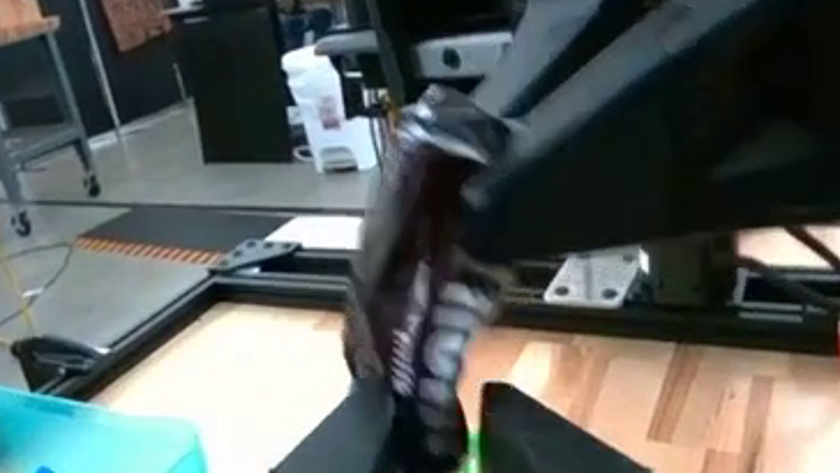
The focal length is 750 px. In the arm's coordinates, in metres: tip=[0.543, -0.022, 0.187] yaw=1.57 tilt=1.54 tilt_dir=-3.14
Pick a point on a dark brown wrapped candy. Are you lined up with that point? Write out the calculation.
Dark brown wrapped candy: pixel (407, 312)
Where the gripper would land if lowered straight down: (440, 413)
Offset right in the image ≈ -0.002 m
Offset up in the image ≈ -0.002 m
Image right, in the arm's axes = (cos(yaw), sin(yaw)) = (cos(1.57), sin(1.57)) = (0.001, 1.000)
Image up, in the arm's axes = (-sin(yaw), cos(yaw)) = (-1.000, 0.001)
Move = offset right × image right + offset up × image up = -0.002 × (0.001, 1.000) + (-0.002) × (-1.000, 0.001) = (0.002, -0.002) m
Target = tip + move = (0.543, -0.022) + (0.002, -0.002) = (0.545, -0.024) m
Distance to move = √(0.002² + (-0.002)²) = 0.003 m
Lined up (within 0.02 m)? 0.003 < 0.02, so yes
